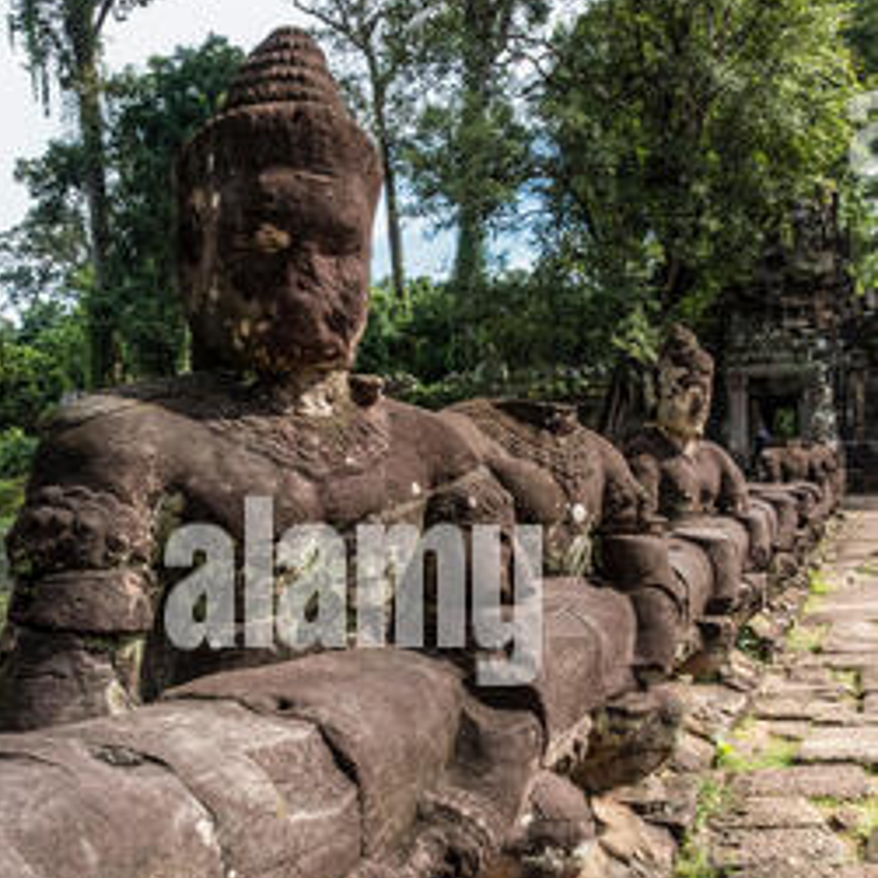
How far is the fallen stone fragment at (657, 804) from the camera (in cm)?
452.3
